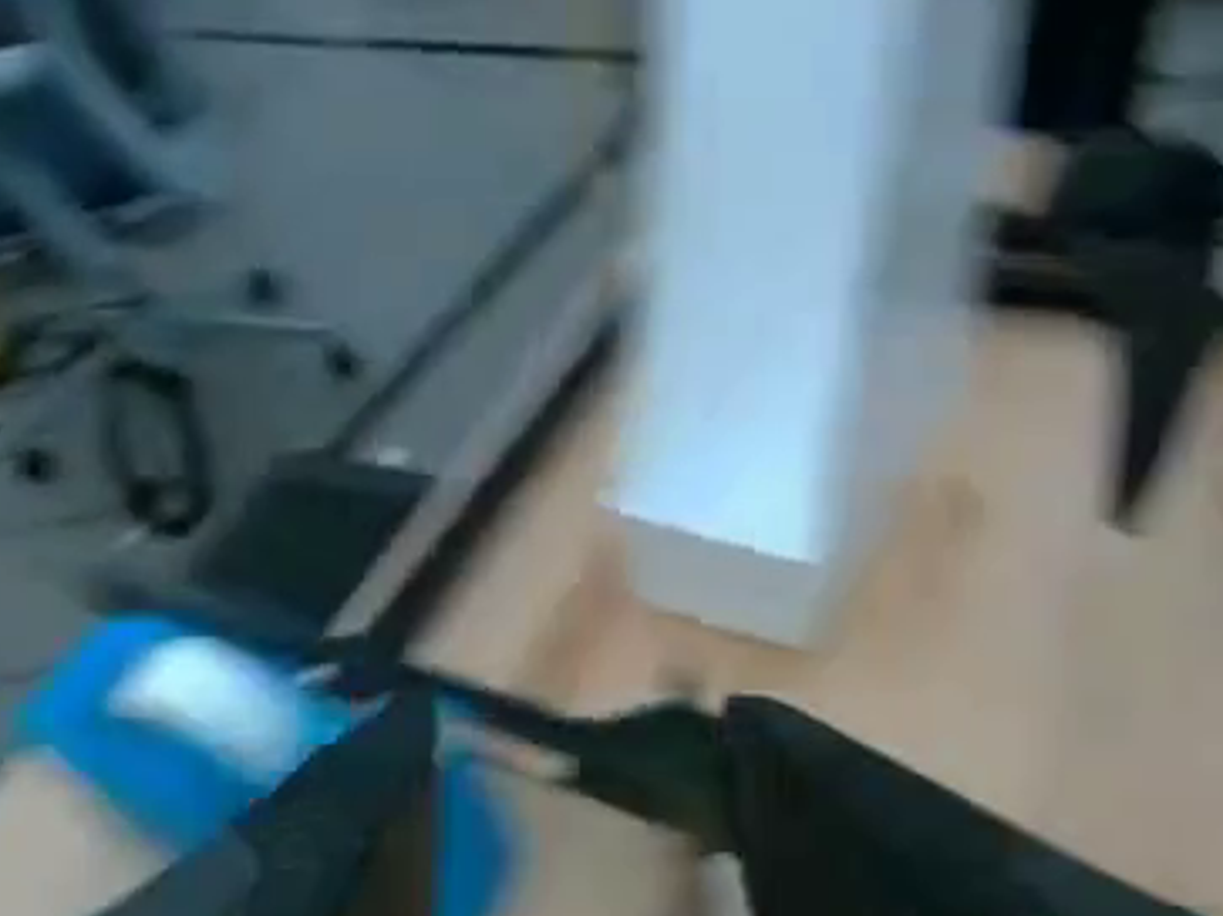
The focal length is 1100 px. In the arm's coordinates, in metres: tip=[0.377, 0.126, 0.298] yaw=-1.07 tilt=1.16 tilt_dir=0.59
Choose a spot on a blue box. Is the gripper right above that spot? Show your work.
Blue box: pixel (166, 789)
Where the gripper would land: below the picture
Error right in the picture: about -0.113 m
Error up in the picture: about 0.081 m
Picture right, in the arm's axes = (cos(yaw), sin(yaw)) = (cos(-1.07), sin(-1.07)) = (0.480, -0.877)
Picture up, in the arm's axes = (-sin(yaw), cos(yaw)) = (0.877, 0.480)
Move = error right * picture right + error up * picture up = -0.113 * (0.480, -0.877) + 0.081 * (0.877, 0.480) = (0.017, 0.138) m
New position = tip + move = (0.377, 0.126) + (0.017, 0.138) = (0.394, 0.264) m
Distance to move = sqrt(0.017^2 + 0.138^2) = 0.139 m
Lined up (within 0.02 m)? 0.139 >= 0.02, so no
